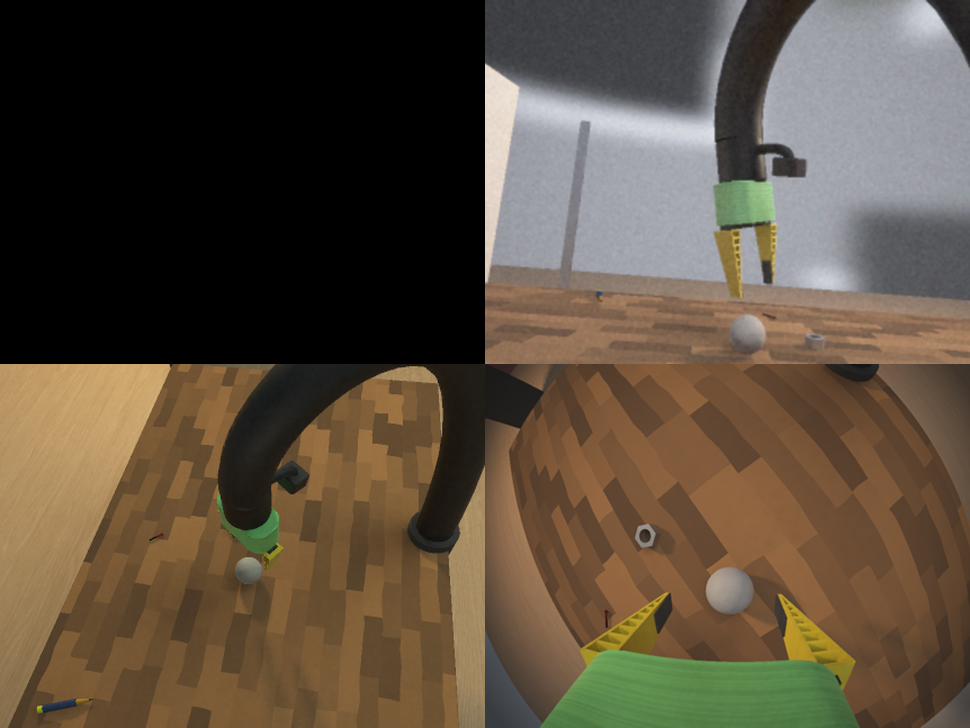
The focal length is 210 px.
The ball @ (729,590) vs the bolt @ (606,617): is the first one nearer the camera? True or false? true
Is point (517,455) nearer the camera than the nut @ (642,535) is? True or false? false
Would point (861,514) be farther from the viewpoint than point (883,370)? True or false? false
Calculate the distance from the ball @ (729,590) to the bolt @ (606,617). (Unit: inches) 8.2
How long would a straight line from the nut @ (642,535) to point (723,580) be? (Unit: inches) 4.7
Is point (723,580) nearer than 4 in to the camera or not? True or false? false
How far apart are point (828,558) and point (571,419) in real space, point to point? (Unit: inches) 18.3
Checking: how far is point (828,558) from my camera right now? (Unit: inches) 8.4
